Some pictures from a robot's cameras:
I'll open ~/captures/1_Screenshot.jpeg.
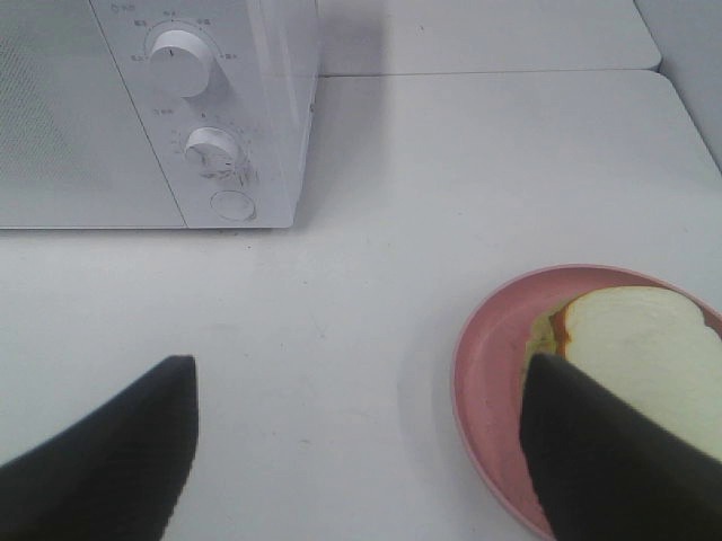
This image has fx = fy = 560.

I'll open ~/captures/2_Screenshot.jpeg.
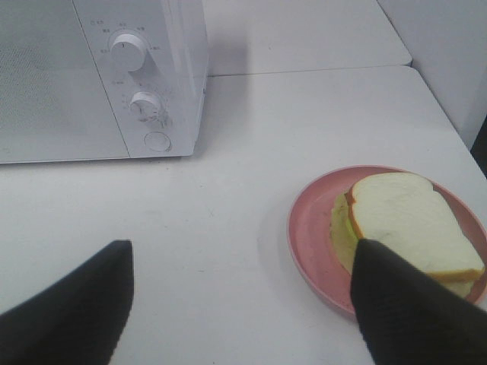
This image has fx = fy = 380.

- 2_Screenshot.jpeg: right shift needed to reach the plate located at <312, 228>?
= Yes
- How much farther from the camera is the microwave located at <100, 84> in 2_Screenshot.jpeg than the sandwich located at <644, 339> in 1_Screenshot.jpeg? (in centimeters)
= 10
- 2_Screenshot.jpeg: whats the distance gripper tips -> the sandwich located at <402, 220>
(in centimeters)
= 32
